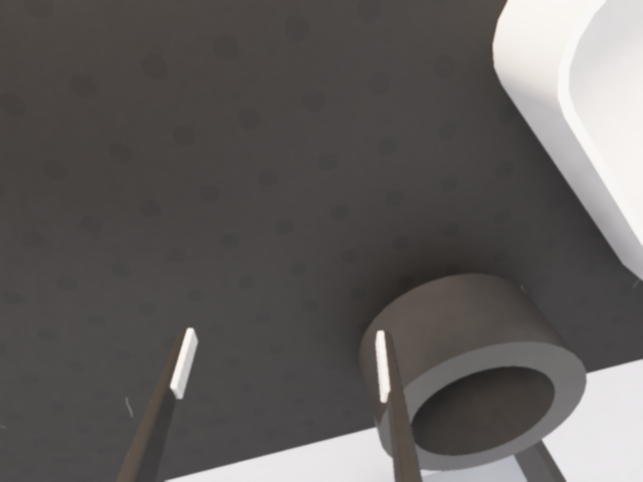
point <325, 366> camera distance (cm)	24.9
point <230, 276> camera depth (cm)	20.2
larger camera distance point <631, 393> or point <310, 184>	point <631, 393>
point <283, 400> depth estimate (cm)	26.2
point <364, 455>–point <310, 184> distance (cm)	214.9
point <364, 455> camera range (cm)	203.0
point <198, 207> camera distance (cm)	17.8
